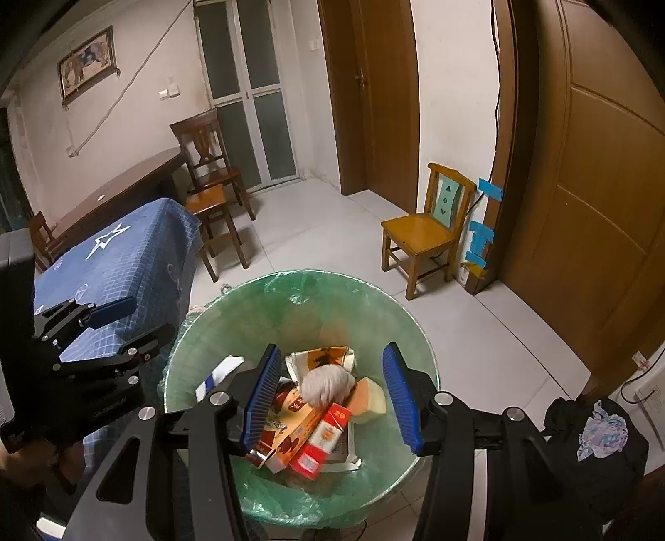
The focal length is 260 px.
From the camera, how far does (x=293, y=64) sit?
176.4cm

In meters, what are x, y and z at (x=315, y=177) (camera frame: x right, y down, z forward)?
(-0.182, -1.130, 2.614)

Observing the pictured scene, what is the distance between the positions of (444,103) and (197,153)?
2024mm

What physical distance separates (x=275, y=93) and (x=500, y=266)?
2398 mm

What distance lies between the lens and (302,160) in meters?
2.49

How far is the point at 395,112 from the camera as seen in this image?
1.40 metres

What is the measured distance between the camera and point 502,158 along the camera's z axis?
74.1 centimetres

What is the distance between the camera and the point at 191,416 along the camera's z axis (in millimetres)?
62

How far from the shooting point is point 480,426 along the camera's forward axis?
0.204 feet

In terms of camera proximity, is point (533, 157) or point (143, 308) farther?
point (533, 157)

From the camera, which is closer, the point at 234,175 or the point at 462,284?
the point at 462,284

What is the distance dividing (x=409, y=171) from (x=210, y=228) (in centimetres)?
163.4

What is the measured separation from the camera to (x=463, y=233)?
111.1 centimetres

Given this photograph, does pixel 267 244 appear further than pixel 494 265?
Yes

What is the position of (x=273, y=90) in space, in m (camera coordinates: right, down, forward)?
(-0.567, -1.835, 1.913)

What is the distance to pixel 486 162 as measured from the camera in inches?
32.57

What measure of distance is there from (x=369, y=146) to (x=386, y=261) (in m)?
1.12
